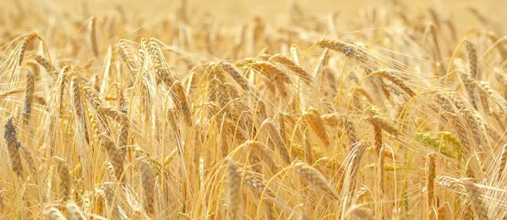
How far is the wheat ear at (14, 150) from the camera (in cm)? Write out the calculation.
Edge pixels: (6, 119), (22, 175)
Real size ≈ 7.9 cm
Size in pixels = sqrt((22 - 6)^2 + (175 - 119)^2) = 58 px
Focal length ≈ 1230 px
Depth = focal length * real size / size in pixels = 1230 * 7.9 / 58 = 167.5 cm
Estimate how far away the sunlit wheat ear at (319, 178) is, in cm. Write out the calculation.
Edge pixels: (294, 163), (339, 198)
Real size ≈ 7.0 cm
Size in pixels = sqrt((339 - 294)^2 + (198 - 163)^2) = 57 px
Depth = focal length * real size / size in pixels = 1230 * 7.0 / 57 = 151.1 cm
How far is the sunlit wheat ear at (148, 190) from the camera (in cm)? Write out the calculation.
Edge pixels: (145, 160), (151, 214)
Real size ≈ 6.6 cm
Size in pixels = sqrt((151 - 145)^2 + (214 - 160)^2) = 54 px
Depth = focal length * real size / size in pixels = 1230 * 6.6 / 54 = 150.3 cm
